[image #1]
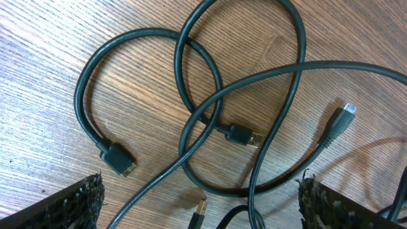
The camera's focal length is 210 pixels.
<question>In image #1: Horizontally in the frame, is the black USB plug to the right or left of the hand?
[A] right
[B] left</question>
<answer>A</answer>
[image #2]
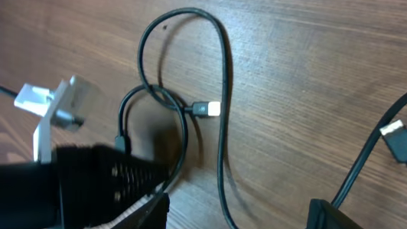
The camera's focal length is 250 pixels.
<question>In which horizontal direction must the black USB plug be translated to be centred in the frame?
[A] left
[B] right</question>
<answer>A</answer>
